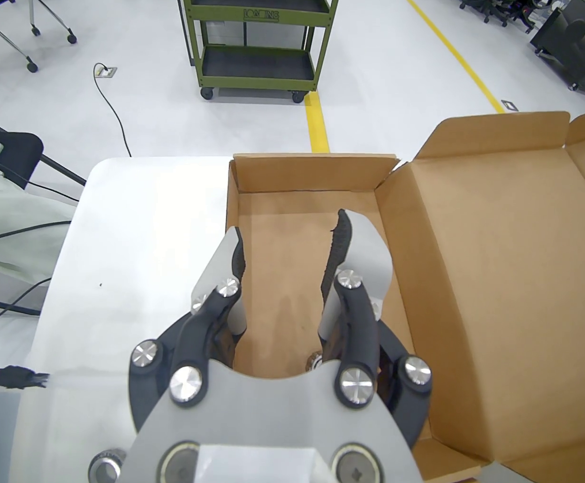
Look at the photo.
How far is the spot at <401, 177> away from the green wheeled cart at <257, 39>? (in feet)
4.7 ft
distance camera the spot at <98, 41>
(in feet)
4.4 ft
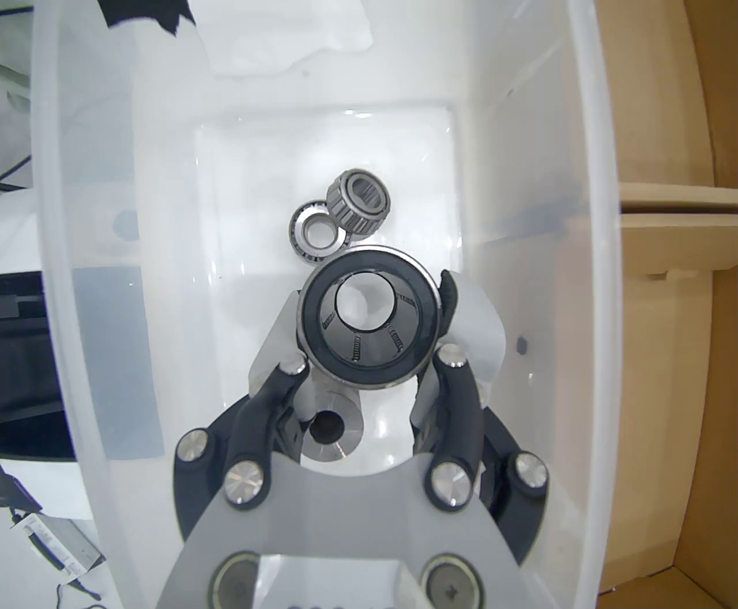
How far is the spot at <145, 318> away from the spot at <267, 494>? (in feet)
0.5 ft
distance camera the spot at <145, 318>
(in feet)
0.6 ft
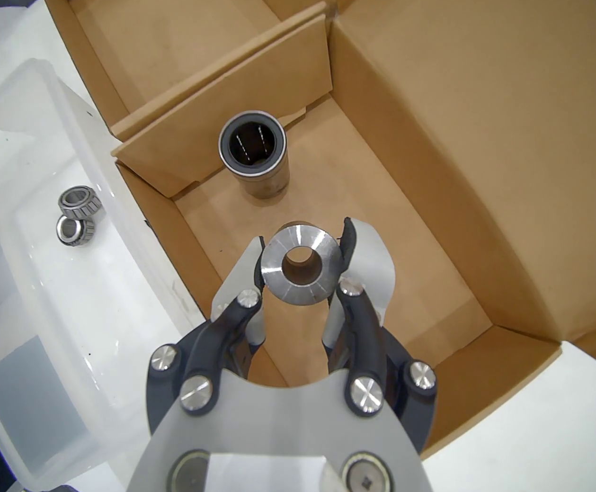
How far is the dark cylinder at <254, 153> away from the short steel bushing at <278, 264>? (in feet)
0.4 ft
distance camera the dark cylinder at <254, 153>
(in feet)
0.6 ft
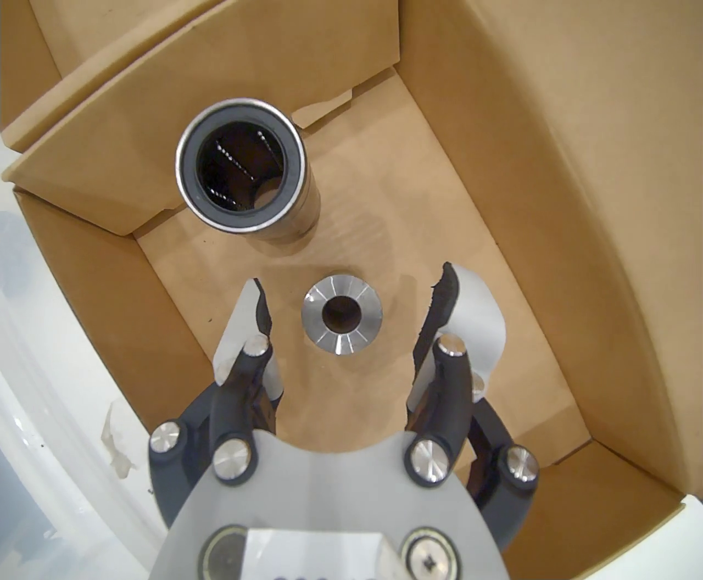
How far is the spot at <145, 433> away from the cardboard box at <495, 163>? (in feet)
0.6 ft
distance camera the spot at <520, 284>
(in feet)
0.5 ft
